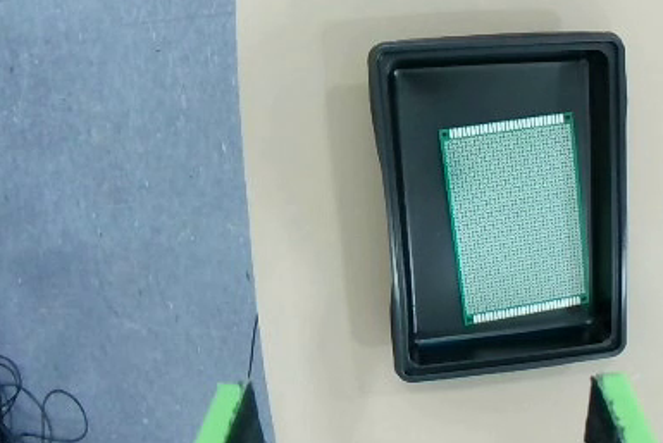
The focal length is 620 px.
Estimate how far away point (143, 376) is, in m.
1.259
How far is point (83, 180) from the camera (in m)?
1.168
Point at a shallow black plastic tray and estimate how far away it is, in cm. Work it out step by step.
Location: (433, 87)
Edge pixels: (494, 36), (515, 367)
Size in pixels = √((515 − 494)² + (367 − 36)²) = 332 px
True size ≈ 18.7 cm
Depth = focal length × true size ÷ size in pixels = 620 × 18.7 ÷ 332 = 34.9 cm
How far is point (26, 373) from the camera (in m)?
1.231
